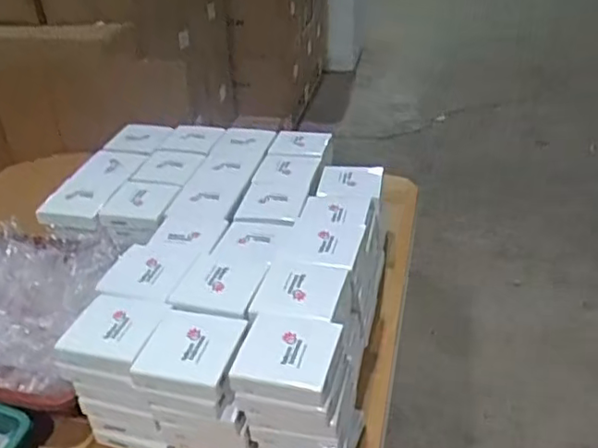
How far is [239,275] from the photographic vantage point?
0.67m

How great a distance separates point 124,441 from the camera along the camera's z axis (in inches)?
25.17

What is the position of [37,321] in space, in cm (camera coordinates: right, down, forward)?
(-31.0, 11.6, 74.5)

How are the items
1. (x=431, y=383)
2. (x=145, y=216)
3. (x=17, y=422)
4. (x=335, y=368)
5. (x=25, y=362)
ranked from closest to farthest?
(x=335, y=368) < (x=17, y=422) < (x=25, y=362) < (x=145, y=216) < (x=431, y=383)

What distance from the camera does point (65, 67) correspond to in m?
1.23

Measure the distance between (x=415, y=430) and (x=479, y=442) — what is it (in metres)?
0.16

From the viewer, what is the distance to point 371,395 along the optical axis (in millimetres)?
678

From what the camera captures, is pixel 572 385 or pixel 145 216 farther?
pixel 572 385

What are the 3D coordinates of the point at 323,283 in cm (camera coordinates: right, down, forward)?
(2.5, 6.2, 65.3)

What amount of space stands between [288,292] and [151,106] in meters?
0.77

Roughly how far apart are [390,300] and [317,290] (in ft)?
0.67

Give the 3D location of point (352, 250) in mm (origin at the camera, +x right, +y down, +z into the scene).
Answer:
(60, 30, 700)

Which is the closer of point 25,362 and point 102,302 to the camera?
point 102,302

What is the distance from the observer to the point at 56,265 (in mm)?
816

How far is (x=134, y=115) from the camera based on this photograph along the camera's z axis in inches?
50.97

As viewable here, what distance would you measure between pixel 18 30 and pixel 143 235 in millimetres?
1266

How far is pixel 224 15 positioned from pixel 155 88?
1211 mm

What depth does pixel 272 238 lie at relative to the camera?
76.0 centimetres

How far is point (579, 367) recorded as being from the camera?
1652mm

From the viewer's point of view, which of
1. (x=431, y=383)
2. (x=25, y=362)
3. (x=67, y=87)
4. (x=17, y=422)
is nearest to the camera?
(x=17, y=422)

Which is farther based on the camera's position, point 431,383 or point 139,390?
point 431,383

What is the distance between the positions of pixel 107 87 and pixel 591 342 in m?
1.39

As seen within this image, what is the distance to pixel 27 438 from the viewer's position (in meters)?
0.64
